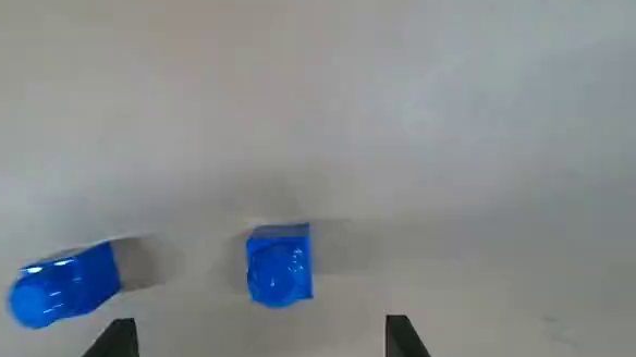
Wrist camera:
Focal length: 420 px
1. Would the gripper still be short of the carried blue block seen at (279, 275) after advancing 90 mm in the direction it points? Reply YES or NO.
NO
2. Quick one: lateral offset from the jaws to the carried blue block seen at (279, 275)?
3 mm to the right
